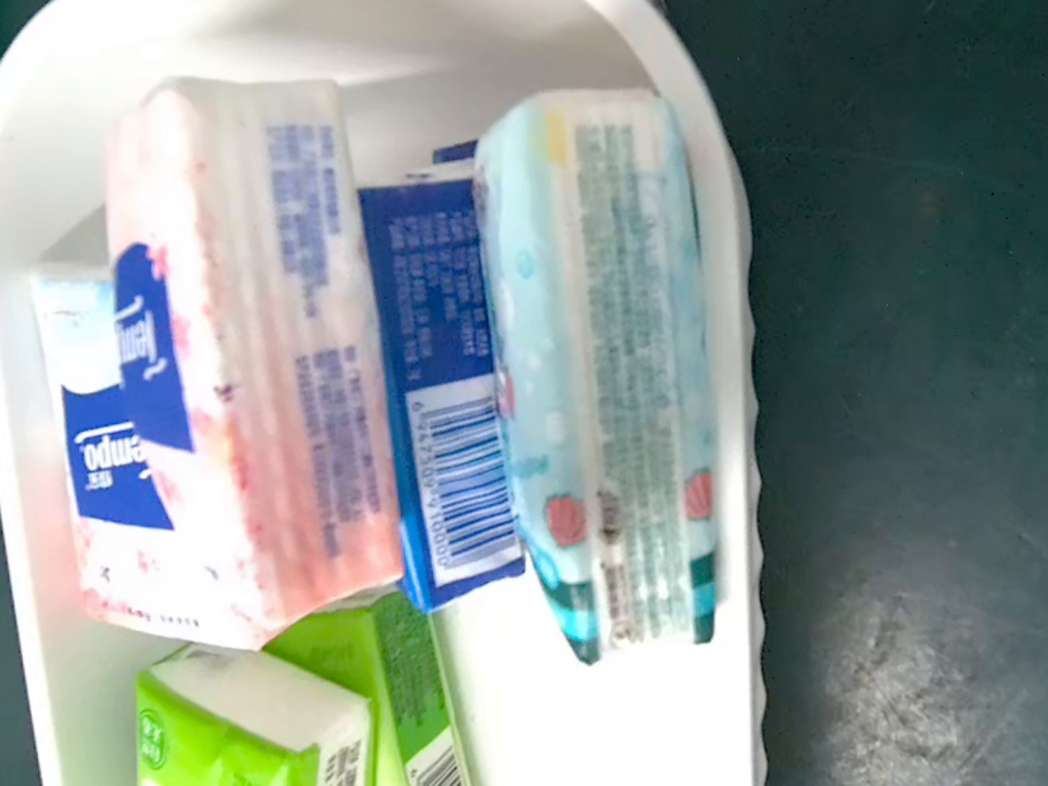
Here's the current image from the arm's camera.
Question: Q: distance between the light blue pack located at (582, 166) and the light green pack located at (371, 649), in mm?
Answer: roughly 139 mm

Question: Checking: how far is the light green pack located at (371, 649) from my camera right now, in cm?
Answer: Roughly 20.7 cm.

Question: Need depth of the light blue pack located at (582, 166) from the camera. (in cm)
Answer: Maybe 11.4 cm.

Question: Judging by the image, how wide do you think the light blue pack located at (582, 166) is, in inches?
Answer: Somewhere near 1.2 in.

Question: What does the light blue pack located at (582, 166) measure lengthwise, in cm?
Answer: I'd say 7.4 cm.

